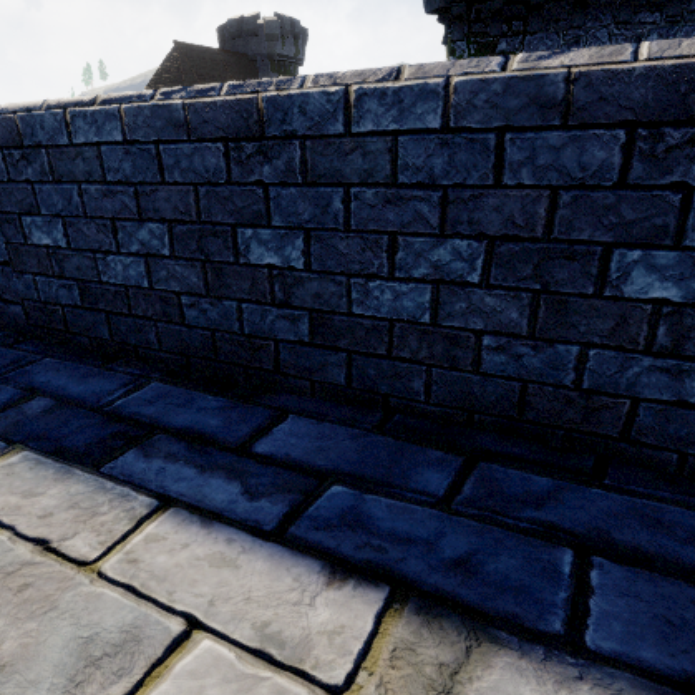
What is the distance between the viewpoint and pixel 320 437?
5.48ft

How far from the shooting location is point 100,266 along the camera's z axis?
85.9 inches

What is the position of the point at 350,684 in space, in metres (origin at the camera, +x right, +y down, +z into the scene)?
(0.01, 0.60, 0.90)

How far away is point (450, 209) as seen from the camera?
4.96 ft

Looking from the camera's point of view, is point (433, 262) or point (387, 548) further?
point (433, 262)

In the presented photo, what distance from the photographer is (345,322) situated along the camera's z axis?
5.80ft

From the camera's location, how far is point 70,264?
226 cm

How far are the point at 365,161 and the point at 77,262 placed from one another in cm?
139

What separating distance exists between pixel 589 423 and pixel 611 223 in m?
0.55

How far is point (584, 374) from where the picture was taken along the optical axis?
1.50 m

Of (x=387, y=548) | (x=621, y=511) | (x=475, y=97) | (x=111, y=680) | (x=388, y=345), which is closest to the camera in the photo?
(x=111, y=680)

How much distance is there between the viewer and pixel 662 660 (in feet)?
3.07

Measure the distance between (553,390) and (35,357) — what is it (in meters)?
2.12

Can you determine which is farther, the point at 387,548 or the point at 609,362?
the point at 609,362

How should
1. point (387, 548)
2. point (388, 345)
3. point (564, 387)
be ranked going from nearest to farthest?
point (387, 548), point (564, 387), point (388, 345)

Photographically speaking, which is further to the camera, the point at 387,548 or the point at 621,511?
the point at 621,511

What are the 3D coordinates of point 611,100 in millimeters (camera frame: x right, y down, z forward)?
(588, -549, 1289)

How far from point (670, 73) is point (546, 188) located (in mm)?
313

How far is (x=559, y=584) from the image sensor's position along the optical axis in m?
1.09

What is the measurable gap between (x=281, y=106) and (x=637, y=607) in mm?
1557

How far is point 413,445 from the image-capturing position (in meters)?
1.61

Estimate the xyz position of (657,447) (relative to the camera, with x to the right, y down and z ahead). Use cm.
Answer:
(84, 28, 148)

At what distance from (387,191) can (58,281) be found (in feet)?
5.26
